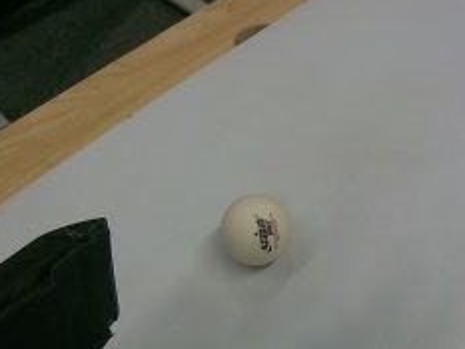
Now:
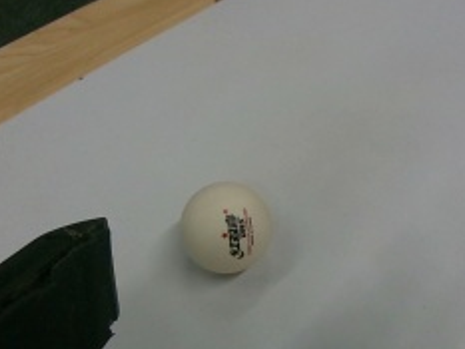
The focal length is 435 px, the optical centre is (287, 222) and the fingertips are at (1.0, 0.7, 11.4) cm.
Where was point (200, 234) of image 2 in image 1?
[236, 234]
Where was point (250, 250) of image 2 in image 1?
[276, 245]
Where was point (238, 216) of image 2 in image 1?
[266, 219]
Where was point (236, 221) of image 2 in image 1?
[265, 223]
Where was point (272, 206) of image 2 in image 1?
[292, 211]
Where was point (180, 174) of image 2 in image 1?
[216, 190]
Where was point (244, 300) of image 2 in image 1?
[270, 289]
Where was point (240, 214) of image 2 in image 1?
[267, 217]
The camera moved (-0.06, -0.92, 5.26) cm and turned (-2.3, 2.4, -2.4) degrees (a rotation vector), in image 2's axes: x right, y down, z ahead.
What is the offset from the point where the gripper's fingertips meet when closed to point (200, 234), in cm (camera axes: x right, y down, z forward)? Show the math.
Same point in image 1: (236, 234)
Lens distortion: small
Without the rotation = (236, 234) rotated by (2.3, -2.4, 2.4) degrees = (217, 214)
Shift in y = 214 - 234 = -20 px
Pixels from centre = 214 - 222 = -8 px
Depth = (focal length · move down - pixels from centre · move ahead) / shift = (435 · (-0.92) - (-8) · 5.26) / (-20) = (-400.2 - (-42.08)) / (-20) = -358.12 / (-20) = 17.9 cm
Right of the camera = (x - centre x) · depth / focal length = (200 - 287) · 17.9 / 435 = -3.6 cm
Down from the camera = (y - centre y) · depth / focal length = (234 - 222) · 17.9 / 435 = 0.5 cm
Offset = (right, down, depth) - fingertips = (-3.6, 0.5, 17.9) - (1.0, 0.7, 11.4) = (-4.6, -0.2, 6.5) cm
Is that point where the fingertips would close? no
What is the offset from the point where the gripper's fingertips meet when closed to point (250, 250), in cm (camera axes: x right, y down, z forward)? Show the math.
Same point in image 1: (276, 245)
Lens distortion: small
Without the rotation = (276, 245) rotated by (2.3, -2.4, 2.4) degrees = (257, 227)
Shift in y = 227 - 250 = -23 px
Pixels from centre = 227 - 222 = 5 px
Depth = (focal length · move down - pixels from centre · move ahead) / shift = (435 · (-0.92) - 5 · 5.26) / (-23) = (-400.2 - 26.3) / (-23) = -426.5 / (-23) = 18.5 cm
Right of the camera = (x - centre x) · depth / focal length = (250 - 287) · 18.5 / 435 = -1.6 cm
Down from the camera = (y - centre y) · depth / focal length = (250 - 222) · 18.5 / 435 = 1.2 cm
Offset = (right, down, depth) - fingertips = (-1.6, 1.2, 18.5) - (1.0, 0.7, 11.4) = (-2.6, 0.5, 7.1) cm
Is that point where the fingertips would close? no
